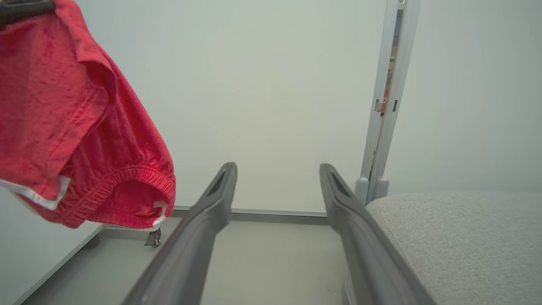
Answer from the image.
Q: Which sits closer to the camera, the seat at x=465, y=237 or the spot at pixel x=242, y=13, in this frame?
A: It looks like the seat at x=465, y=237 is nearer.
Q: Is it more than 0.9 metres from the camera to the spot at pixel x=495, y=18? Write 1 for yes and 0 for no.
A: 0
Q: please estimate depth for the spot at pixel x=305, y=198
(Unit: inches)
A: Around 30.4 inches.
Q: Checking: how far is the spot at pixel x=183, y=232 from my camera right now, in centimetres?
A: About 7.0 centimetres.
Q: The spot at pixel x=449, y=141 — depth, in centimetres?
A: Roughly 64.0 centimetres.
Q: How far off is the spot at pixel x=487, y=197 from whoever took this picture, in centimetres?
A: Maybe 39.8 centimetres.
